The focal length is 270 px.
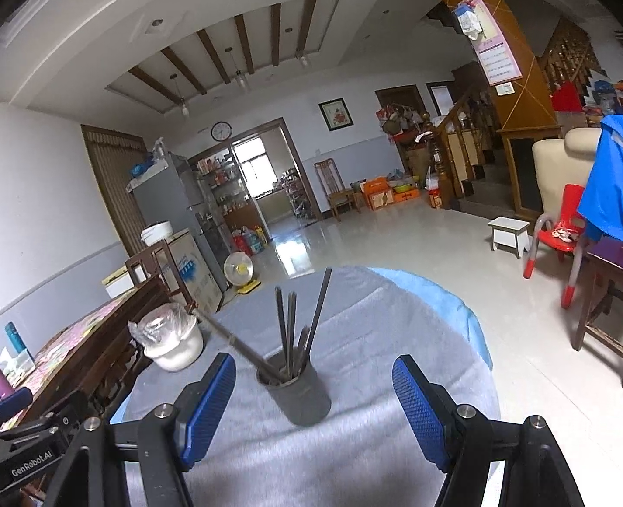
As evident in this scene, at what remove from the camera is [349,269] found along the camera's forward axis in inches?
32.47

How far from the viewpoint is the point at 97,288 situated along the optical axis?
168.7 centimetres

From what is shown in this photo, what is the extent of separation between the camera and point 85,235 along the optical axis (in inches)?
68.02

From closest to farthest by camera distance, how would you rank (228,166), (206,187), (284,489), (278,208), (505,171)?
(284,489)
(505,171)
(206,187)
(228,166)
(278,208)

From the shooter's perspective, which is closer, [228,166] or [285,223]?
[228,166]

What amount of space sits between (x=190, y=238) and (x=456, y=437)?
9.470 ft

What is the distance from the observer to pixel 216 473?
0.285 m

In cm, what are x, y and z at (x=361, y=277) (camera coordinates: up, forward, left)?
(-6.6, 74.3, -13.9)

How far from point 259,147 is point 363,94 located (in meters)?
2.205

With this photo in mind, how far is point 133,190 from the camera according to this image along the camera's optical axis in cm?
267.7

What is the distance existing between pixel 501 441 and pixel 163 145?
11.479 ft

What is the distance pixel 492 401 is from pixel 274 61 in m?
4.408

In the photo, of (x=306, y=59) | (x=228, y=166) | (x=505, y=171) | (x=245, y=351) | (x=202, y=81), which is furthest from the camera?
(x=228, y=166)

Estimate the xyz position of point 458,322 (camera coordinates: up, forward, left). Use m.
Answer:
(-0.113, 0.405, -0.254)

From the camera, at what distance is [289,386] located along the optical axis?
0.310 meters

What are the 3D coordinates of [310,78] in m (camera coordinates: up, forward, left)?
(3.247, 4.213, 0.009)

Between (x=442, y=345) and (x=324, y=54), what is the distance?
4.746 meters

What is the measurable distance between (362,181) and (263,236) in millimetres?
2056

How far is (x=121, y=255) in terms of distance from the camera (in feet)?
7.194

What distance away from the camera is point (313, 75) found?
13.772 feet

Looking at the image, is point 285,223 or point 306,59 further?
point 285,223

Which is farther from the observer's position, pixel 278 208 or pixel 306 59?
pixel 278 208

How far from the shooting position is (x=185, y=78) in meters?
2.691
